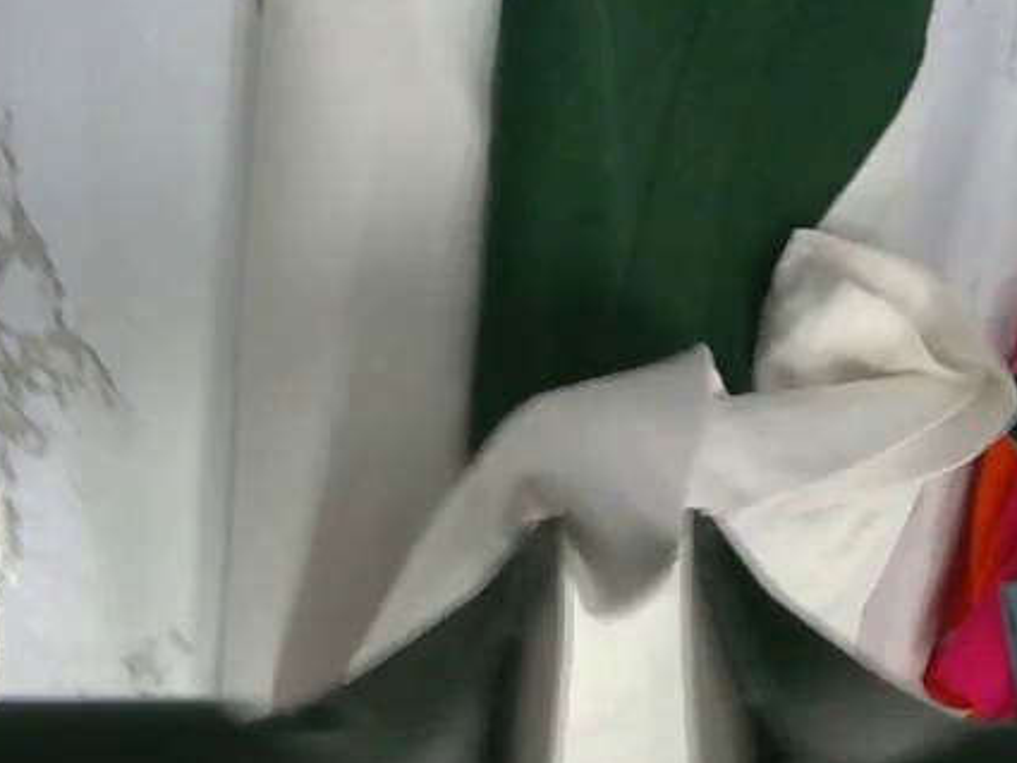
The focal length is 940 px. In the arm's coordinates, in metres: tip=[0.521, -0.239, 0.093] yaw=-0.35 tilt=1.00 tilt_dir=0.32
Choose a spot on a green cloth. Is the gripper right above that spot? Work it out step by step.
Green cloth: at (716, 15)
Where the gripper would land: (340, 429)
Error right in the picture ~ 0.114 m
Error up in the picture ~ 0.084 m
Picture right, in the arm's axes = (cos(yaw), sin(yaw)) = (cos(-0.35), sin(-0.35)) = (0.939, -0.343)
Picture up, in the arm's axes = (-sin(yaw), cos(yaw)) = (0.343, 0.939)
Move = error right * picture right + error up * picture up = 0.114 * (0.939, -0.343) + 0.084 * (0.343, 0.939) = (0.136, 0.040) m
Goal = tip + move = (0.521, -0.239) + (0.136, 0.040) = (0.657, -0.199) m
Length of the move = sqrt(0.136**2 + 0.040**2) = 0.142 m
Lined up (within 0.02 m)? 0.142 >= 0.02, so no
